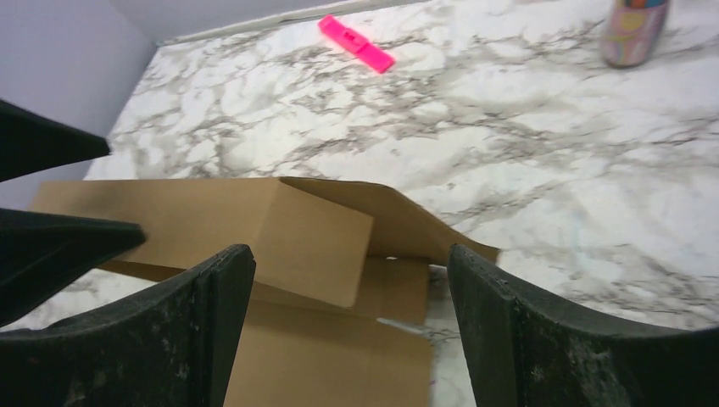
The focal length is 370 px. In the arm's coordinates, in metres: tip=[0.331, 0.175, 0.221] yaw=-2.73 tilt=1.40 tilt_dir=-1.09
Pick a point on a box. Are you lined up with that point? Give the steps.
Box: at (345, 242)
Where the gripper would land if lowered straight down: (447, 336)
Offset right in the picture ≈ -0.025 m
Offset up in the picture ≈ 0.030 m
Picture right, in the arm's axes = (cos(yaw), sin(yaw)) = (cos(-2.73), sin(-2.73)) = (-0.916, -0.400)
Picture up, in the arm's axes = (-sin(yaw), cos(yaw)) = (0.400, -0.916)
Move = offset right · picture right + offset up · picture up = -0.025 · (-0.916, -0.400) + 0.030 · (0.400, -0.916) = (0.035, -0.017) m
Goal = tip + move = (0.331, 0.175) + (0.035, -0.017) = (0.366, 0.158) m
Distance to move = √(0.035² + (-0.017)²) = 0.039 m
Lined up (within 0.02 m)? 0.039 ≥ 0.02, so no
